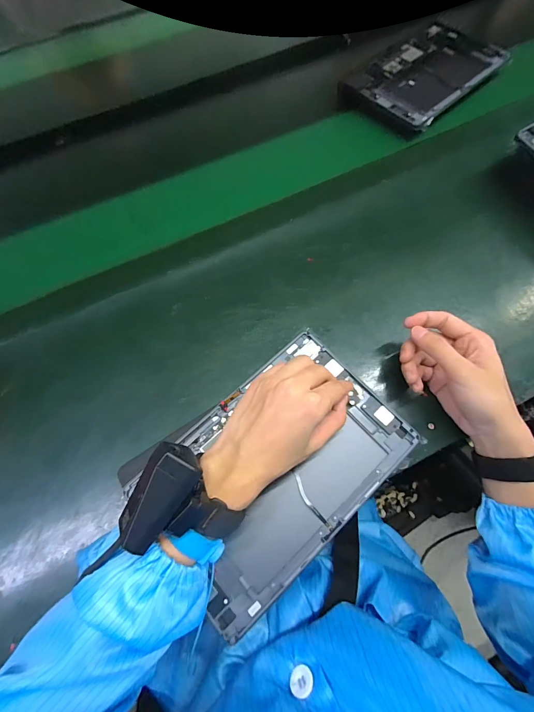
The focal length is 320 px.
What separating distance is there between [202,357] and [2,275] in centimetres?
35.1

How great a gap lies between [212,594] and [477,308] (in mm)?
439

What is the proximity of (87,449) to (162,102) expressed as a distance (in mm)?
621

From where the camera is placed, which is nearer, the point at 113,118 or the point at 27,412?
the point at 27,412

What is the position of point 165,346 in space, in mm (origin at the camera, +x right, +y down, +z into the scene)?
(-128, -11, 407)

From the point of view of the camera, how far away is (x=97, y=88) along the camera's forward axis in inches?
34.42

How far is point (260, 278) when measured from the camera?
441 mm

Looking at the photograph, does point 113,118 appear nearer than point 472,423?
No

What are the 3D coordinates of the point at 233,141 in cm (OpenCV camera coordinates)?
(-7.0, -44.7, 67.5)

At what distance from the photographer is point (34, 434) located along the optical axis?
369 mm

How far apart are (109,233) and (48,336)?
18.4 cm

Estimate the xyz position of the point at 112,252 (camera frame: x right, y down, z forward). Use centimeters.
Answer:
(-23.8, -15.9, 49.9)

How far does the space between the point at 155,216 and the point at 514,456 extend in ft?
1.78

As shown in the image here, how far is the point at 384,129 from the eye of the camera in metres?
0.50

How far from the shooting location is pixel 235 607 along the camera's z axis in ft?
0.93

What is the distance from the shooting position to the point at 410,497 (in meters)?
0.88

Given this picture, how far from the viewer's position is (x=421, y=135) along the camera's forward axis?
49.2 centimetres

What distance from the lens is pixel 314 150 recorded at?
0.49m

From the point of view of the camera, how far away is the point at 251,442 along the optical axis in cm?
26.4

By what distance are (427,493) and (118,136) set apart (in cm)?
113.7

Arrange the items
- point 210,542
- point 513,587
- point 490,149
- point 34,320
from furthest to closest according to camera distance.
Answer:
point 490,149
point 34,320
point 513,587
point 210,542

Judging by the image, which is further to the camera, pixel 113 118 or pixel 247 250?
pixel 113 118

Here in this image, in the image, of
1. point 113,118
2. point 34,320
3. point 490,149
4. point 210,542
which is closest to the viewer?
point 210,542
